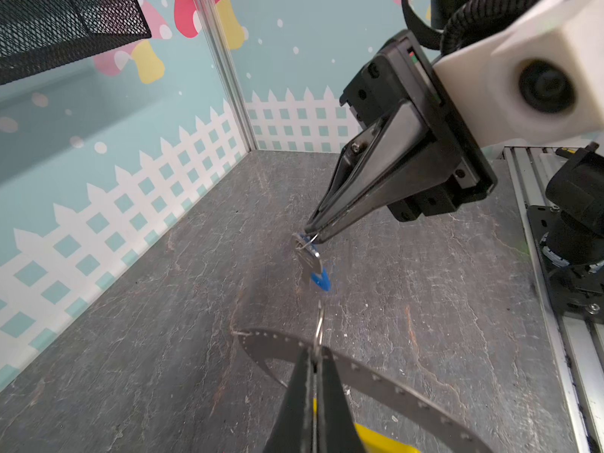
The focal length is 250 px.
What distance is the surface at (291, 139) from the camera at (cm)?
80.7 cm or so.
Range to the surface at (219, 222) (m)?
Estimated at 0.597 m.
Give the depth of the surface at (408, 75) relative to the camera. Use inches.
Looks like 5.0 in.
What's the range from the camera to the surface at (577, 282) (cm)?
The depth is 31.3 cm.
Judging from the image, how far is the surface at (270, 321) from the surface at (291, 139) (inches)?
22.7 in or so.
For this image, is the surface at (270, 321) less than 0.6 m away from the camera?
yes
